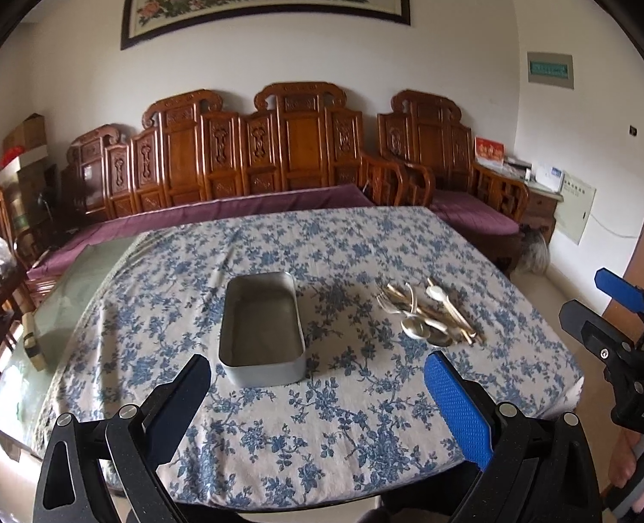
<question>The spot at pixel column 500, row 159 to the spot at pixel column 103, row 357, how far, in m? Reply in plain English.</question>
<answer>Straight-line distance, the spot at pixel column 500, row 159 to the spot at pixel column 103, row 357: 2.28 meters.</answer>
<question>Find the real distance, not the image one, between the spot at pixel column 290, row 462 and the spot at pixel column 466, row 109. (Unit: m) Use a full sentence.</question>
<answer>The distance separating the spot at pixel column 290, row 462 and the spot at pixel column 466, row 109 is roughly 2.06 meters.</answer>
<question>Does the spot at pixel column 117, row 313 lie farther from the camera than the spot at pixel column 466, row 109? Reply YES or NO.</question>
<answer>NO</answer>
